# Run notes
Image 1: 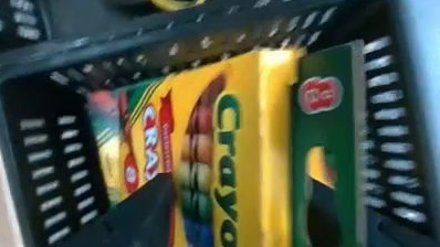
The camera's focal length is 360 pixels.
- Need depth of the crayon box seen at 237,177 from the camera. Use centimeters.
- ~8.3 cm
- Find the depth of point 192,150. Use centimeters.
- ~10.0 cm
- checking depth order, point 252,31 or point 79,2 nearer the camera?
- Point 252,31
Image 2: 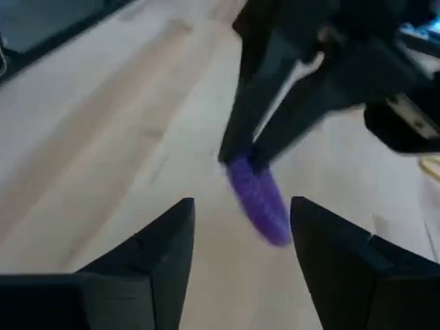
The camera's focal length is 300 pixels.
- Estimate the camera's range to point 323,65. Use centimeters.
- ~12.6 cm
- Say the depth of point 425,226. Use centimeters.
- ~23.4 cm
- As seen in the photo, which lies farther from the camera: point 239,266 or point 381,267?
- Point 239,266
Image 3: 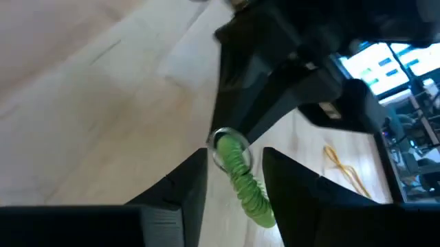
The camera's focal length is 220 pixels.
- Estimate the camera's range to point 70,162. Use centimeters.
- ~12.4 cm
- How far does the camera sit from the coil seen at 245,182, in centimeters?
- ~9.8 cm
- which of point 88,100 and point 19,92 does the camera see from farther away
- Point 88,100
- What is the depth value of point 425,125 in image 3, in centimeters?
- ~279.1 cm
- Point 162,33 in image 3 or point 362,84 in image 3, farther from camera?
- Point 162,33 in image 3
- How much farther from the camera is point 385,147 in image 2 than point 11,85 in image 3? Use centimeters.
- 17.3 cm
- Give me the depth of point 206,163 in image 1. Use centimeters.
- ~9.4 cm
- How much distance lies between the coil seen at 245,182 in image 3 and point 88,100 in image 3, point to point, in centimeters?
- ~11.4 cm
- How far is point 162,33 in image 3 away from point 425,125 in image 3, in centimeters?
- ~369.1 cm
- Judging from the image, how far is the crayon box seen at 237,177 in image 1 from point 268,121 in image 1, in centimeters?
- ~1.6 cm
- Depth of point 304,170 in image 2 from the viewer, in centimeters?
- ~24.8 cm
